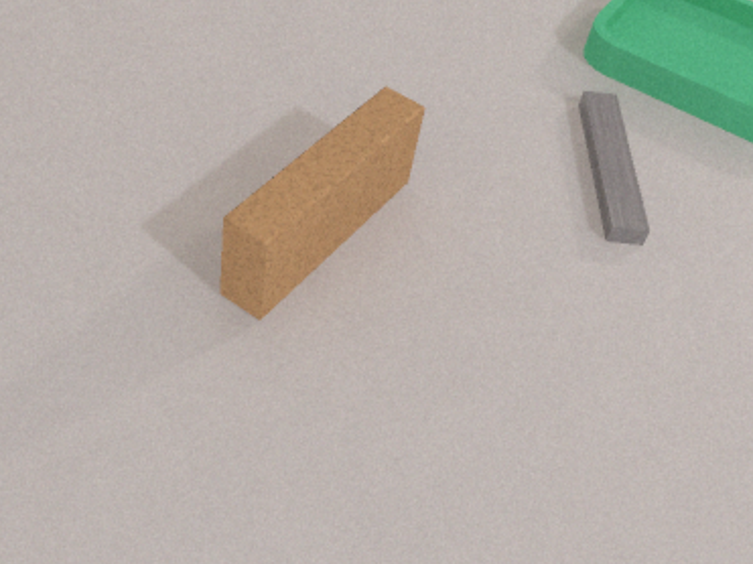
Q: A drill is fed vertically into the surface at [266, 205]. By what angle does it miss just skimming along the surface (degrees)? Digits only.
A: 90
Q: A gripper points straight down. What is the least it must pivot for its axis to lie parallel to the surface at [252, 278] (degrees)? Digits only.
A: 0
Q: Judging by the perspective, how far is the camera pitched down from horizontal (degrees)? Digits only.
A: 48
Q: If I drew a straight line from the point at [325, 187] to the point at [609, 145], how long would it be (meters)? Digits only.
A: 0.11
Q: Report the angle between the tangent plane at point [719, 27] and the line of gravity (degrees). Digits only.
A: 89
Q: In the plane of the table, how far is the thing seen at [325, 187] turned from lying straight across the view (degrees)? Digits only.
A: 55
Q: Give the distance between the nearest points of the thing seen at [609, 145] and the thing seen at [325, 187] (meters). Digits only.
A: 0.06
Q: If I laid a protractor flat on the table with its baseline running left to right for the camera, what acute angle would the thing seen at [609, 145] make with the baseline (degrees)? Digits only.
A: 89
